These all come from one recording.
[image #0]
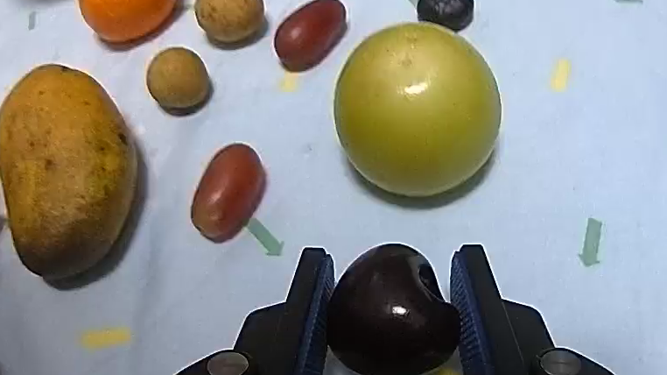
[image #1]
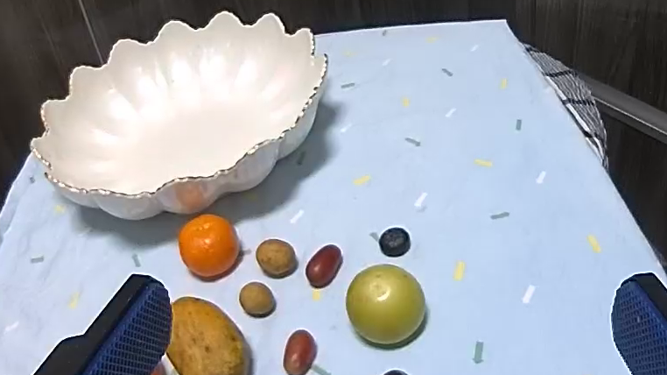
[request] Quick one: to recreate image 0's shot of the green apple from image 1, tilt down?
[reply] Yes.
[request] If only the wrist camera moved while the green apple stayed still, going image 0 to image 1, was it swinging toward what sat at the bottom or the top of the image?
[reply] The top.
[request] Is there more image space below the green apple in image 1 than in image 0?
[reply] No.
